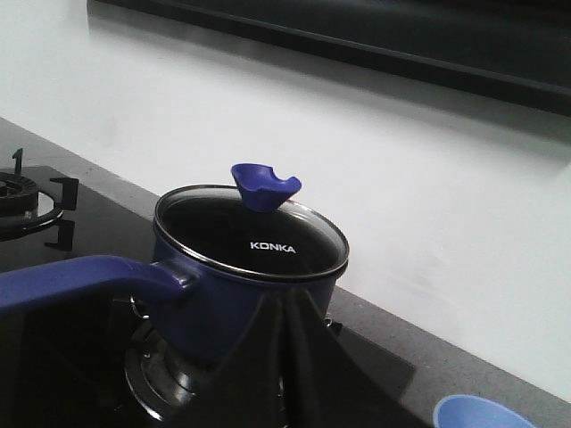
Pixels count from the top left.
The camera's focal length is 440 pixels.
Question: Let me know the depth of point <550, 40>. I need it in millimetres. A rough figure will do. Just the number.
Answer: 436

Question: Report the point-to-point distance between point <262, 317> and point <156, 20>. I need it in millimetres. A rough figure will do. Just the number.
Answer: 765

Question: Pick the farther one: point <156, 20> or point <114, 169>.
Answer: point <114, 169>

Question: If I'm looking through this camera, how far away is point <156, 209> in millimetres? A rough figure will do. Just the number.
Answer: 355

